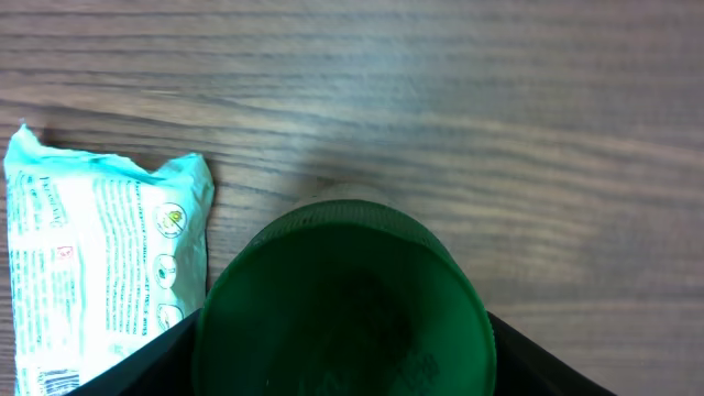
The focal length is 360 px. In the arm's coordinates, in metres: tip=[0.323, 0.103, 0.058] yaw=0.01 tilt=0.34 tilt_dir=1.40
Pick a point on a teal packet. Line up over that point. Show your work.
Teal packet: pixel (99, 274)
Where the gripper would land: (348, 327)
Gap right in the image ≈ -0.092 m
Gap up in the image ≈ 0.002 m
Image right, in the arm's axes = (cos(yaw), sin(yaw)) = (cos(0.01), sin(0.01)) = (1.000, 0.010)
Image up, in the arm's axes = (-sin(yaw), cos(yaw)) = (-0.010, 1.000)
Move = gap right * image right + gap up * image up = -0.092 * (1.000, 0.010) + 0.002 * (-0.010, 1.000) = (-0.092, 0.001) m
Goal = tip + move = (0.323, 0.103) + (-0.092, 0.001) = (0.231, 0.104) m
Distance to move = sqrt((-0.092)^2 + 0.001^2) = 0.092 m
Lined up before moving (within 0.02 m)? 0.092 >= 0.02, so no
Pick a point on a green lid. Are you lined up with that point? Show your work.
Green lid: pixel (342, 297)
Where the gripper would land: (348, 327)
Gap right in the image ≈ -0.002 m
Gap up in the image ≈ 0.017 m
Image right, in the arm's axes = (cos(yaw), sin(yaw)) = (cos(0.01), sin(0.01)) = (1.000, 0.010)
Image up, in the arm's axes = (-sin(yaw), cos(yaw)) = (-0.010, 1.000)
Move = gap right * image right + gap up * image up = -0.002 * (1.000, 0.010) + 0.017 * (-0.010, 1.000) = (-0.002, 0.017) m
Goal = tip + move = (0.323, 0.103) + (-0.002, 0.017) = (0.321, 0.120) m
Distance to move = sqrt((-0.002)^2 + 0.017^2) = 0.017 m
Lined up (within 0.02 m)? 0.017 < 0.02, so yes
